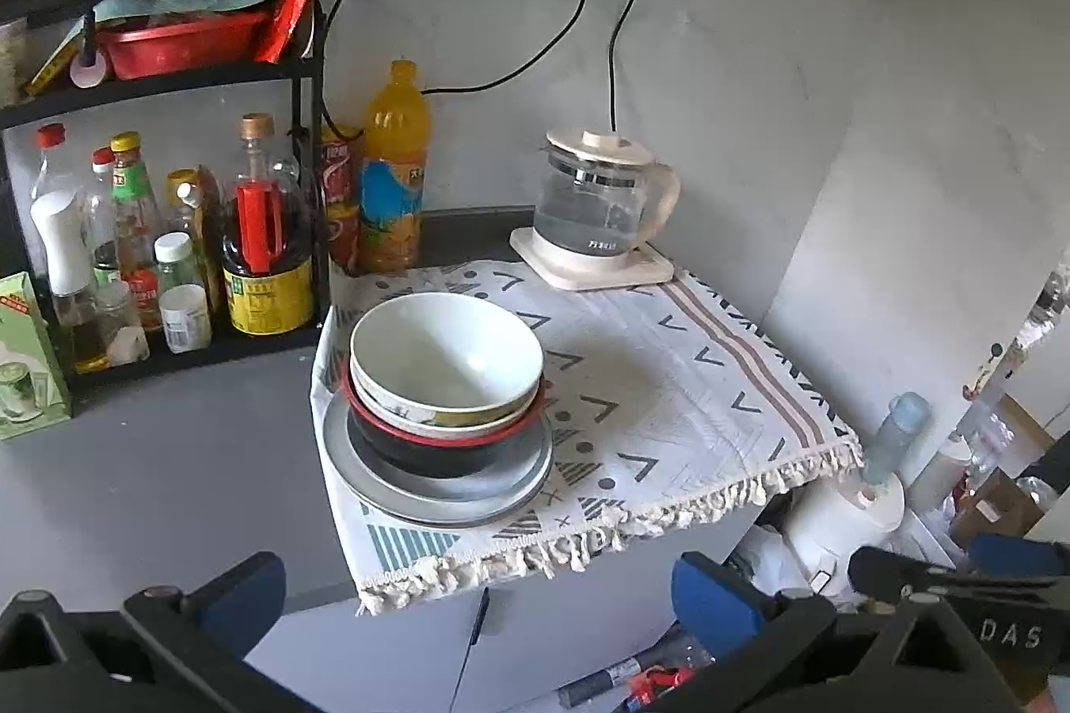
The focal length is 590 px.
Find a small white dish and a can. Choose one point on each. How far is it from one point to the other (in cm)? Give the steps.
Small white dish: pixel (445, 360), depth ~ 52.0 cm
Can: pixel (344, 217), depth ~ 70.1 cm
Difference across the image ~ 24.6 cm
Depth difference = 70.1 - 52.0 = 18.1 cm
Total distance = sqrt(difference across the image**2 + depth difference**2) = sqrt(24.6**2 + 18.1**2) = 30.5 cm
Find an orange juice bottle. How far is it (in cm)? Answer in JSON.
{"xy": [397, 124], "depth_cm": 63.0}
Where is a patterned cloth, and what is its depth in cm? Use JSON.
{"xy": [678, 417], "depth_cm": 63.4}
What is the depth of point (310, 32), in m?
0.438
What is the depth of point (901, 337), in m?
1.032
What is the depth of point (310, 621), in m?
0.477
